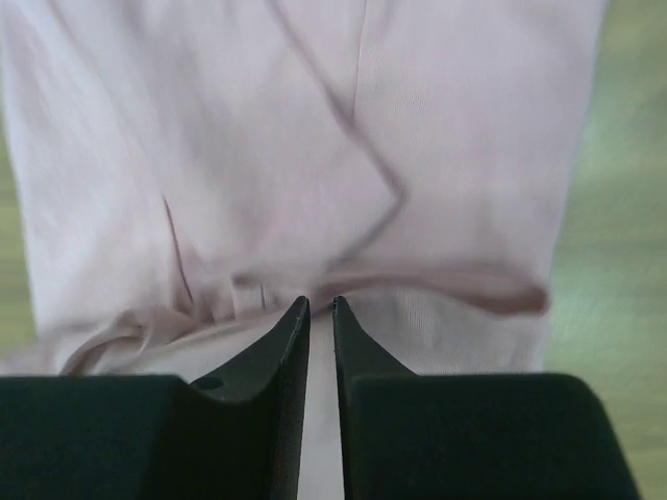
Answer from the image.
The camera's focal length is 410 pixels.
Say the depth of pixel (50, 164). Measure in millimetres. 187 millimetres.
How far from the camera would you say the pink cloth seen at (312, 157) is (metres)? 0.163 metres.
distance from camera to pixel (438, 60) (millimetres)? 146 millimetres.
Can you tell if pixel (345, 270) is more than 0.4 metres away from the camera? No.
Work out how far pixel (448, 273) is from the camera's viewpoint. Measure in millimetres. 162 millimetres.
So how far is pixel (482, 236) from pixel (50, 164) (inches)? 7.6 inches.
